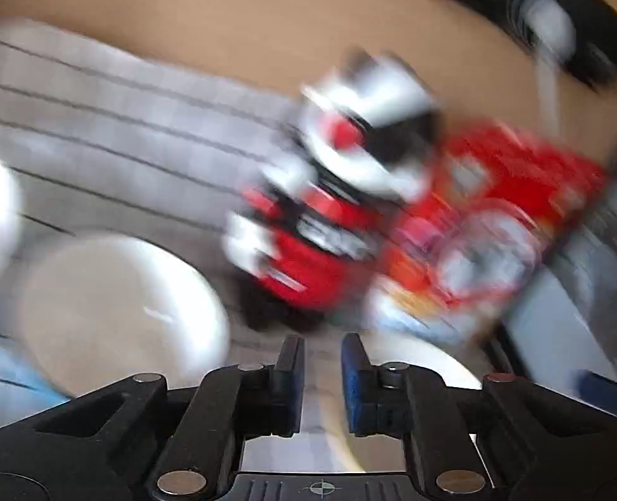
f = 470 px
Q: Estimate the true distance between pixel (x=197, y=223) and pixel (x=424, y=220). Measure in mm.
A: Straight line: 202 mm.
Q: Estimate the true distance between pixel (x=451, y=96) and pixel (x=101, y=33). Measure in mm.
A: Straight line: 313 mm.
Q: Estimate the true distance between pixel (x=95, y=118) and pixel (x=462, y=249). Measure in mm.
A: Straight line: 328 mm.
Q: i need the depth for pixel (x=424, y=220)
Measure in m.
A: Its depth is about 0.334 m.
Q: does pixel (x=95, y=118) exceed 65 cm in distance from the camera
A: No
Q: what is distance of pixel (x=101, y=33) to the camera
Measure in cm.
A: I'd say 32.9 cm.
